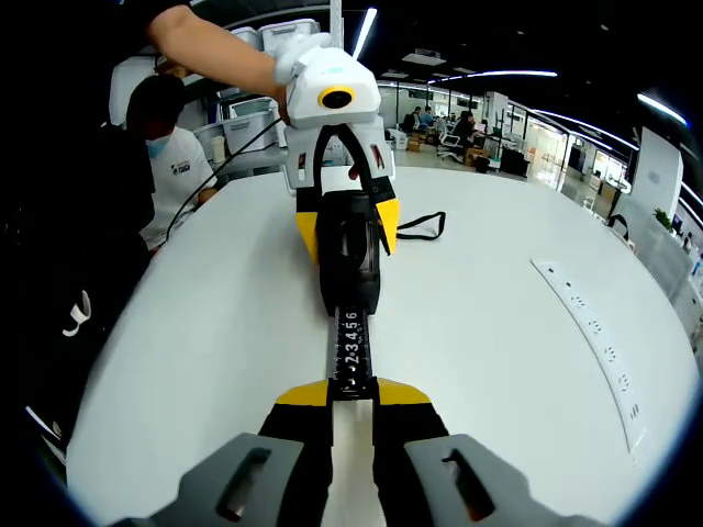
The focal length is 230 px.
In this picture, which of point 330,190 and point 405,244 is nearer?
point 405,244

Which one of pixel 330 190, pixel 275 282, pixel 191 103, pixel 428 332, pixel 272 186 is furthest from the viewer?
pixel 191 103

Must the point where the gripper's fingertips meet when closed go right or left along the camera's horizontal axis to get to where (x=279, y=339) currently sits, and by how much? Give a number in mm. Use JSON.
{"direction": "left", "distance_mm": 64}

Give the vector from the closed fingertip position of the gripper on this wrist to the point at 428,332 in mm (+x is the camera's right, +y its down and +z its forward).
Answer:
(55, -12, 51)

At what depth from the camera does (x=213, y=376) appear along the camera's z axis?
0.14 metres

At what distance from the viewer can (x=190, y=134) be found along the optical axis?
0.64 metres

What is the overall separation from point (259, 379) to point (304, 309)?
0.244ft

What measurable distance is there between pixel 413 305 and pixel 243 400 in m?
0.16

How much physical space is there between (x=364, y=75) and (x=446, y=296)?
19.8cm

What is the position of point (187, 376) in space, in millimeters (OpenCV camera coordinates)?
(-134, 84, 135)

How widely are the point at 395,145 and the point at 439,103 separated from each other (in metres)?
2.21

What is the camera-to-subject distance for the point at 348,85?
0.382 feet

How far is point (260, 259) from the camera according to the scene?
0.26m

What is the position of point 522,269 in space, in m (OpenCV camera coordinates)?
(0.210, -0.001, 0.237)

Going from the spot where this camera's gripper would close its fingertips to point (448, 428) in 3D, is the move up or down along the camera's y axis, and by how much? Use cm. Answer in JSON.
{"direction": "down", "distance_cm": 3.9}

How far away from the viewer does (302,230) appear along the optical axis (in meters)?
0.19

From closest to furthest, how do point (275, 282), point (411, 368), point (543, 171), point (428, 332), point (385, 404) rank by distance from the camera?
point (385, 404), point (411, 368), point (428, 332), point (275, 282), point (543, 171)

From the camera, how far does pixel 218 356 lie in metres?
0.15

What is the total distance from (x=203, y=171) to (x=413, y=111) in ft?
18.98

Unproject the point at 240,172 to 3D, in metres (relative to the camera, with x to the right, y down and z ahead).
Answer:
(-0.628, -0.533, 1.073)

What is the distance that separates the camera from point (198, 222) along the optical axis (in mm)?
351

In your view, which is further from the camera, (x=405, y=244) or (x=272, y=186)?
(x=272, y=186)

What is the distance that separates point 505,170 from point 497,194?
4.47 metres

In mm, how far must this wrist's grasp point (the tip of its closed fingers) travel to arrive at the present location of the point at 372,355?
38

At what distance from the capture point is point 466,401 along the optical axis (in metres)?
0.13

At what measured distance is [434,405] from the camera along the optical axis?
0.421 feet

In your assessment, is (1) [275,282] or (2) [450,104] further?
(2) [450,104]
